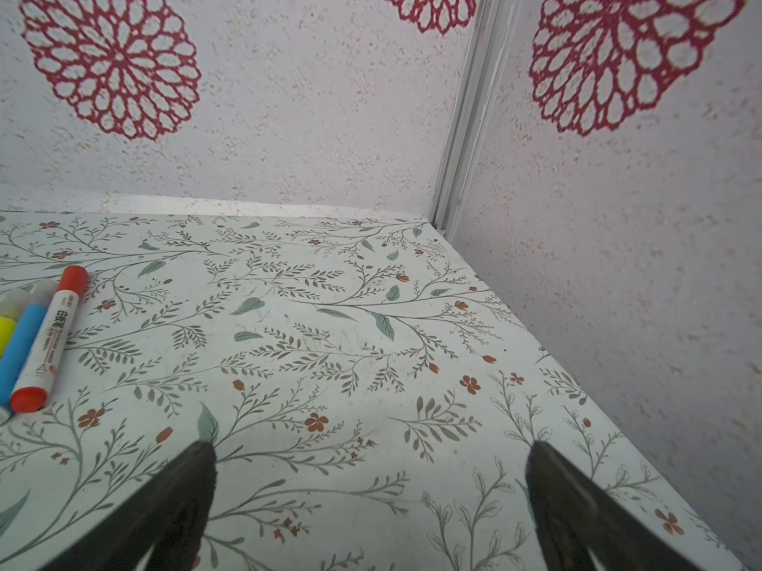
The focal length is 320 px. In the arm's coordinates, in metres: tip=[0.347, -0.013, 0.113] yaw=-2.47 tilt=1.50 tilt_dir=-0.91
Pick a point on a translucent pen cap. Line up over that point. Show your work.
Translucent pen cap: at (18, 298)
Where the gripper would land: below the picture
Error right in the picture ≈ -0.271 m
Error up in the picture ≈ 0.157 m
Picture right, in the arm's axes = (cos(yaw), sin(yaw)) = (cos(-2.47), sin(-2.47)) = (-0.783, -0.622)
Picture up, in the arm's axes = (-sin(yaw), cos(yaw)) = (0.622, -0.783)
Move = error right × picture right + error up × picture up = -0.271 × (-0.783, -0.622) + 0.157 × (0.622, -0.783) = (0.310, 0.046) m
New position = tip + move = (0.347, -0.013) + (0.310, 0.046) = (0.657, 0.033) m
Distance to move = √(0.310² + 0.046²) = 0.313 m
Lined up to begin with (within 0.02 m)? 0.313 ≥ 0.02, so no
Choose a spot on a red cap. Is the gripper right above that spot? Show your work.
Red cap: at (30, 397)
Where the gripper would land: below the picture
Error right in the picture ≈ -0.197 m
Error up in the picture ≈ 0.079 m
Picture right, in the arm's axes = (cos(yaw), sin(yaw)) = (cos(-2.47), sin(-2.47)) = (-0.783, -0.622)
Picture up, in the arm's axes = (-sin(yaw), cos(yaw)) = (0.622, -0.783)
Move = error right × picture right + error up × picture up = -0.197 × (-0.783, -0.622) + 0.079 × (0.622, -0.783) = (0.203, 0.061) m
New position = tip + move = (0.347, -0.013) + (0.203, 0.061) = (0.550, 0.048) m
Distance to move = √(0.203² + 0.061²) = 0.212 m
Lined up (within 0.02 m)? 0.212 ≥ 0.02, so no
